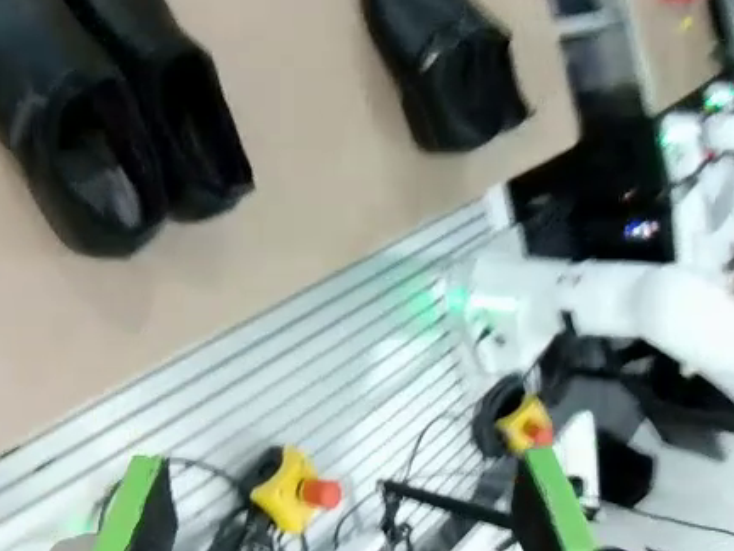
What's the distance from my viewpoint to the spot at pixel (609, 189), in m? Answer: 1.902 metres
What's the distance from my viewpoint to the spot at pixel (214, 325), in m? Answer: 0.513 metres
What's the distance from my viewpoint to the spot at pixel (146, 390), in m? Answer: 0.611 metres
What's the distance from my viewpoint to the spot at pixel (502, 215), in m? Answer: 1.048 metres
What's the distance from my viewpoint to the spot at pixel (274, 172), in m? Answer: 0.555 metres
